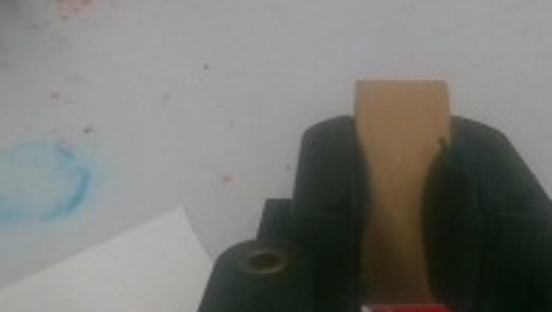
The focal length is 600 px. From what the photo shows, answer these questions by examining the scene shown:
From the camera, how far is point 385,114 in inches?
3.90

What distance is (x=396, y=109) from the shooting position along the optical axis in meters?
0.099

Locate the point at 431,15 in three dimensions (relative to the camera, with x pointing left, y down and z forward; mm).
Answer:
(-98, -88, 365)

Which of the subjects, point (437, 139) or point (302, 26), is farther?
point (302, 26)

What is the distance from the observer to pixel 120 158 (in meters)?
0.290

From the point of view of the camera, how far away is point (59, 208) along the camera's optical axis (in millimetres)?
272

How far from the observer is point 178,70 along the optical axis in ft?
1.070

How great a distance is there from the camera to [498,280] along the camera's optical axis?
7.5 cm

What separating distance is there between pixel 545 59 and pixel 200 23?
205 mm

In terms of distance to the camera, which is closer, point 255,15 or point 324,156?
point 324,156

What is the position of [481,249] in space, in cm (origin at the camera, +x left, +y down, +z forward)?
(-2.8, 1.3, 7.8)

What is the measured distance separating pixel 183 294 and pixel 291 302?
190 millimetres

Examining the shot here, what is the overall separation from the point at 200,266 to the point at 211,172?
0.159ft

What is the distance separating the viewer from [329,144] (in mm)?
96

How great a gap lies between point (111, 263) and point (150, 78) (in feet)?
0.350

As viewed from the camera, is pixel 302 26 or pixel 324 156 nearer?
pixel 324 156

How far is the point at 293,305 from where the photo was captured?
65mm

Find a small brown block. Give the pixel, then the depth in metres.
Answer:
[401,158], 0.097 metres
